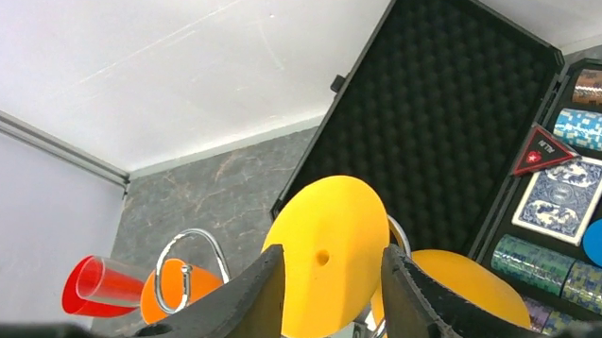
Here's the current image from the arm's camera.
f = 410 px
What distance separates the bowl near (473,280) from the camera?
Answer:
~9.3 inches
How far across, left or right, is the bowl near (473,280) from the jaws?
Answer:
right: 3.2 inches
